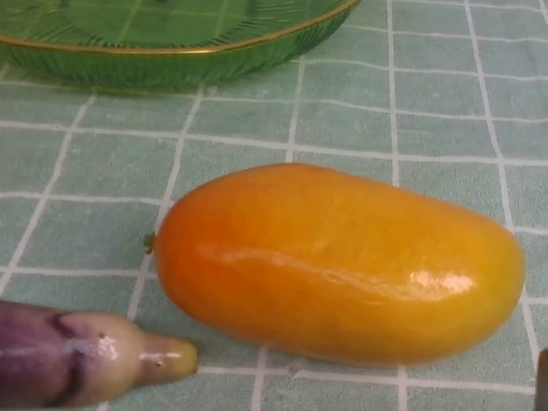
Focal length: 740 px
Find the depth of the point at (330, 134). Measure in millimeters. No need to be exact. Its depth is about 344 mm.
please estimate depth for the mango @ (341, 267)
Measure in millimeters. No need to be exact. The depth is 210 mm.
Let me know the depth of the point at (271, 20). Measure in millimeters. No need to be exact. Roughly 422 mm from the viewpoint.
What's the distance from my viewpoint to the point at (151, 334) (millimeters)? No need to be exact. Approximately 241 mm.
How do the point at (235, 379) and the point at (320, 256) compare, which is closer to the camera? The point at (320, 256) is nearer the lens.
Tell me the distance between the camera and the point at (65, 321). Measure in millimeters. No need to be exact. 221 mm.
